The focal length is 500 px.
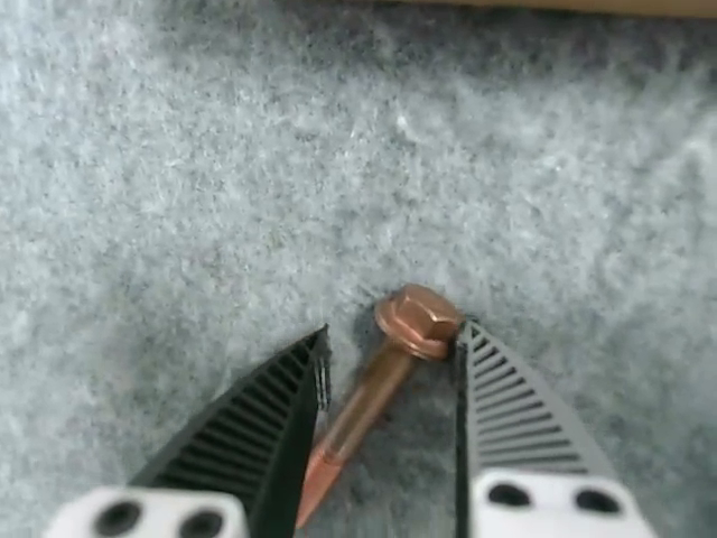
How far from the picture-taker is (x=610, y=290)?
0.287ft

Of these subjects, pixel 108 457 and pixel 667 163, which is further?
pixel 108 457

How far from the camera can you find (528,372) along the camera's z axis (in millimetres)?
97

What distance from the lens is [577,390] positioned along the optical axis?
3.64 inches

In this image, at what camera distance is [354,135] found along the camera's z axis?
0.299ft

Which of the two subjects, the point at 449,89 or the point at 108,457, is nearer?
the point at 449,89

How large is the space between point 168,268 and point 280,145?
0.118 ft

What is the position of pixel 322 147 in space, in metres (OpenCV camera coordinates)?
(-0.006, -0.022, 0.093)

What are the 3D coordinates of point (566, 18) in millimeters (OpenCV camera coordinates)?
(33, -40, 80)

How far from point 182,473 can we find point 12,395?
6.8cm

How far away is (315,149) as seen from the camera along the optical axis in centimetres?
9.3

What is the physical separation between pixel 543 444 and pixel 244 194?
0.229 feet

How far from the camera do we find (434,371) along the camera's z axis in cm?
9.9

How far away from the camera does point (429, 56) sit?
86 millimetres

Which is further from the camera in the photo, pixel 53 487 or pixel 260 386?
pixel 53 487

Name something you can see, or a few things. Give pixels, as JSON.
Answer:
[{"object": "bolt", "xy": [381, 392]}]

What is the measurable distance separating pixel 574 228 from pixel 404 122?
0.03 m

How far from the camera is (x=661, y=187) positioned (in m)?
0.08
